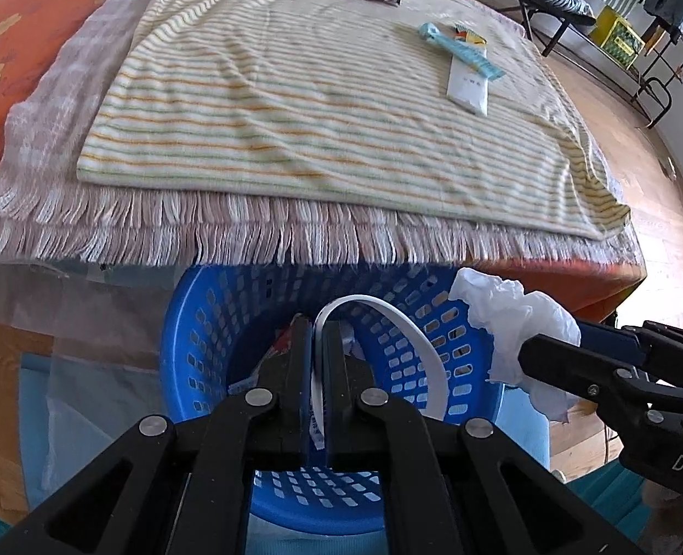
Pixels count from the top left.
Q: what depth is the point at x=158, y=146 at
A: Roughly 6.6 inches.
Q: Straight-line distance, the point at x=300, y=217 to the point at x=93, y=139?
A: Roughly 5.5 inches.
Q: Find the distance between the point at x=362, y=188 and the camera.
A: Roughly 7.6 inches.
